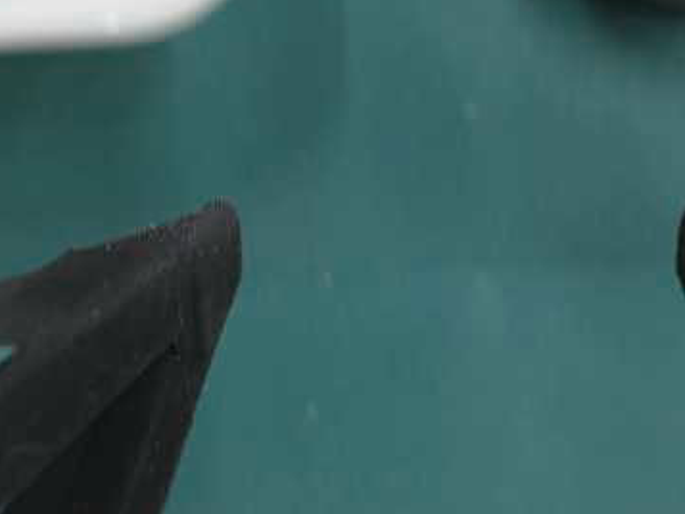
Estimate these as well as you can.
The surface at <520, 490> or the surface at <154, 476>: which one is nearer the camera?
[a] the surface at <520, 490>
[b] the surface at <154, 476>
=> b
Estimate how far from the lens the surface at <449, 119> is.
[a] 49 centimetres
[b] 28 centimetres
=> b
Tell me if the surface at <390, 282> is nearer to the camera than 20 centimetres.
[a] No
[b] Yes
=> a
